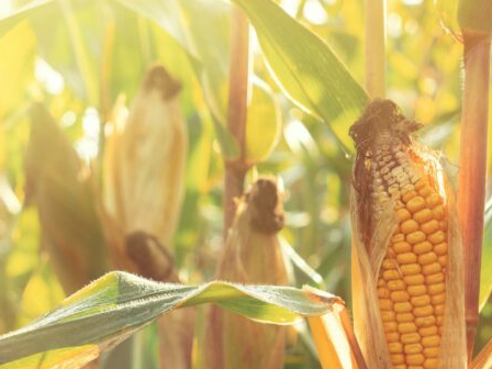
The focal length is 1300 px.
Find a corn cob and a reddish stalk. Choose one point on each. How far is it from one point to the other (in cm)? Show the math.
Corn cob: pixel (406, 258), depth: about 66.0 cm
Reddish stalk: pixel (474, 167), depth: about 69.4 cm
Gap across the image: about 6.5 cm
Depth gap = 69.4 - 66.0 = 3.4 cm
Distance = sqrt(gap across the image^2 + depth gap^2) = sqrt(6.5^2 + 3.4^2) = 7.3 cm
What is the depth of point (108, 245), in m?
1.034
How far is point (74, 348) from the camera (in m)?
0.618
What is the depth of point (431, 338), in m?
0.660
